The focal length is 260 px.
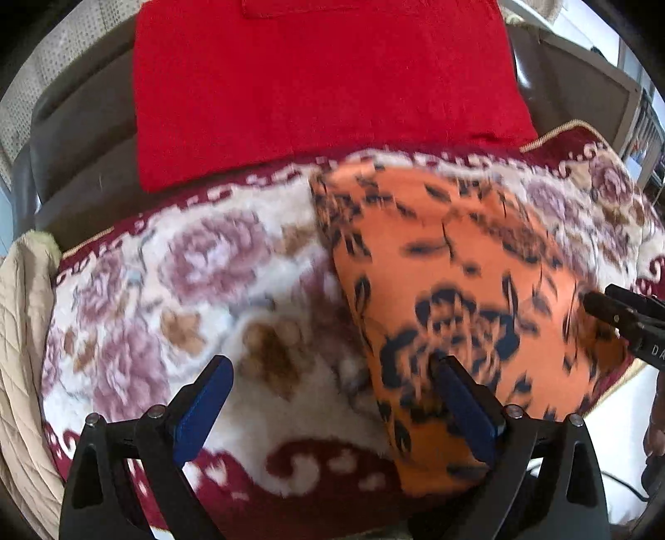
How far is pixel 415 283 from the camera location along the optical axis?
0.144m

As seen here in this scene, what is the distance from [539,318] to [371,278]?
11.4 centimetres

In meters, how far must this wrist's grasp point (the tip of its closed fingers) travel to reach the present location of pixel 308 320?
0.087

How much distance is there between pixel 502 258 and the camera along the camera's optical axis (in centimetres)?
14.3

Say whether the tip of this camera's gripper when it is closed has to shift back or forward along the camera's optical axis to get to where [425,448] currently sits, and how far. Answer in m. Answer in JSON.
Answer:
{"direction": "back", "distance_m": 0.030}

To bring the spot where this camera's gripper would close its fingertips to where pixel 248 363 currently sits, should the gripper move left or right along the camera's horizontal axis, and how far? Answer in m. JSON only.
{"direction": "left", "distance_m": 0.068}

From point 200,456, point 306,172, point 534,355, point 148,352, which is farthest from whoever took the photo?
point 306,172

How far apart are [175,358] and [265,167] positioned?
0.296m

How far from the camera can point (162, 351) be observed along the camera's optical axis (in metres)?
0.197

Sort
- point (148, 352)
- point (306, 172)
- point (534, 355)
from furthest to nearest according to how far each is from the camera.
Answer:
point (306, 172) > point (148, 352) > point (534, 355)

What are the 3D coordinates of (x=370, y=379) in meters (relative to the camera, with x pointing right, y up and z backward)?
(0.029, -0.070, -0.181)

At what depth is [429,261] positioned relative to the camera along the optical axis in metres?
0.151

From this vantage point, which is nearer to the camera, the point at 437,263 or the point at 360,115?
the point at 437,263

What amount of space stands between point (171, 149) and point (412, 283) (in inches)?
17.21

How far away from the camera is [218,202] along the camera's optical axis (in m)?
0.307

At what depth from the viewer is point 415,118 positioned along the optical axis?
1.203 feet

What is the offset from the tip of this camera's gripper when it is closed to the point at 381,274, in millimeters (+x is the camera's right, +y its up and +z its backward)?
(31, 42, -23)

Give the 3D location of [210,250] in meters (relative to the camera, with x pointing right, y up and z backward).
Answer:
(-0.136, 0.041, -0.263)

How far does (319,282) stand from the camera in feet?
0.763

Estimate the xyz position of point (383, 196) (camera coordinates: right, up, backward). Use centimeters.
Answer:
(4.5, 7.7, -20.8)

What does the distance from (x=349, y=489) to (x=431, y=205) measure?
23.3 centimetres

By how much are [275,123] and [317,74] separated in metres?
0.121

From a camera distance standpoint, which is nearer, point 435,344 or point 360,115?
point 435,344

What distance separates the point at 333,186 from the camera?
22.8 centimetres

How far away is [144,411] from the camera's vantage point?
16.6 cm

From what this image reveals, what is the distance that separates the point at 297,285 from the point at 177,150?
0.341m

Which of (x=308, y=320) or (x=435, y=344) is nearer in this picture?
(x=435, y=344)
